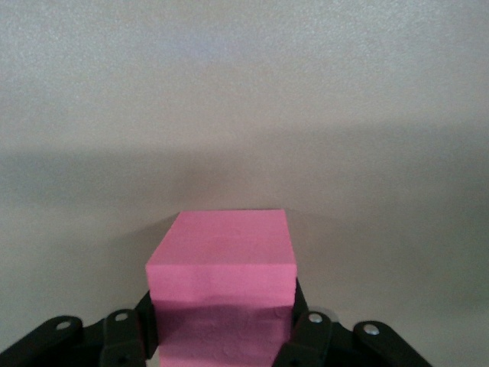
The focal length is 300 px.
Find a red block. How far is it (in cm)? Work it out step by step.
Position in the image: (221, 271)
Endpoints: (150, 288), (295, 288)
Size in the image = 295 - 150 = 145 px
True size: about 5.7 cm
Depth = focal length * true size / size in the image = 300 * 5.7 / 145 = 11.8 cm
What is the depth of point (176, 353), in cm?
12.4
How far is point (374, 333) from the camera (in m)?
0.103
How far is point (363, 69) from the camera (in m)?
0.147
